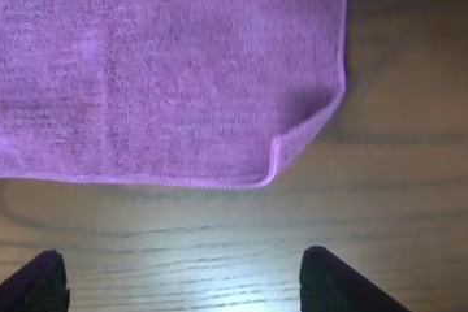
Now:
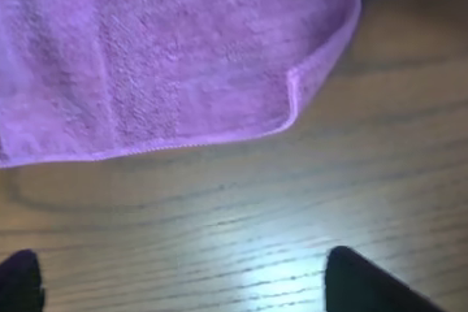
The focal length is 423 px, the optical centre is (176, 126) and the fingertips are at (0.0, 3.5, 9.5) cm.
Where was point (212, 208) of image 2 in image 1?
[194, 245]
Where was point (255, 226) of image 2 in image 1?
[233, 266]
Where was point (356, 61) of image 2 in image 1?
[340, 131]
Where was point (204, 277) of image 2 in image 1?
[180, 308]
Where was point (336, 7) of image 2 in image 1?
[324, 87]
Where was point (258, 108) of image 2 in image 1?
[241, 162]
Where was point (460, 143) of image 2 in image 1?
[421, 217]
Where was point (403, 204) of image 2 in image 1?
[367, 263]
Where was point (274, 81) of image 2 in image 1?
[260, 141]
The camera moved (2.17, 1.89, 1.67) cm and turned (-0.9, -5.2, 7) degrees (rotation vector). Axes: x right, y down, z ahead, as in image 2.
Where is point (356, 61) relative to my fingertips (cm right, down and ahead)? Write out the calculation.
Same point in image 1: (340, 131)
Lens distortion: small
Corrected for the turn = (340, 131) rotated by (0.9, 5.2, -7) degrees = (385, 101)
Disparity in y = 101 - 61 = 40 px
Pixels from centre = 101 - 126 = -25 px
Depth = (focal length * move down - pixels from centre * move ahead) / disparity = (423 * 1.89 - (-25) * 1.67) / 40 = (799.47 - (-41.75)) / 40 = 841.22 / 40 = 21.0 cm
Right of the camera = (x - centre x) * depth / focal length = (356 - 176) * 21.0 / 423 = 8.9 cm
Down from the camera = (y - centre y) * depth / focal length = (61 - 126) * 21.0 / 423 = -3.2 cm
Offset = (right, down, depth) - fingertips = (8.9, -3.2, 21.0) - (0.0, 3.5, 9.5) = (8.9, -6.7, 11.5) cm
Is that point where the fingertips would close? no
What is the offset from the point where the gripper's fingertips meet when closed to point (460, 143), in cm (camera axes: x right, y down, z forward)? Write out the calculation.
Same point in image 1: (421, 217)
Lens distortion: small
Corrected for the turn = (421, 217) rotated by (0.9, 5.2, -7) degrees = (484, 181)
Disparity in y = 181 - 143 = 38 px
Pixels from centre = 181 - 126 = 55 px
Depth = (focal length * move down - pixels from centre * move ahead) / disparity = (423 * 1.89 - 55 * 1.67) / 38 = (799.47 - 91.85) / 38 = 707.62 / 38 = 18.6 cm
Right of the camera = (x - centre x) * depth / focal length = (460 - 176) * 18.6 / 423 = 12.5 cm
Down from the camera = (y - centre y) * depth / focal length = (143 - 126) * 18.6 / 423 = 0.7 cm
Offset = (right, down, depth) - fingertips = (12.5, 0.7, 18.6) - (0.0, 3.5, 9.5) = (12.5, -2.8, 9.1) cm
Is that point where the fingertips would close? no
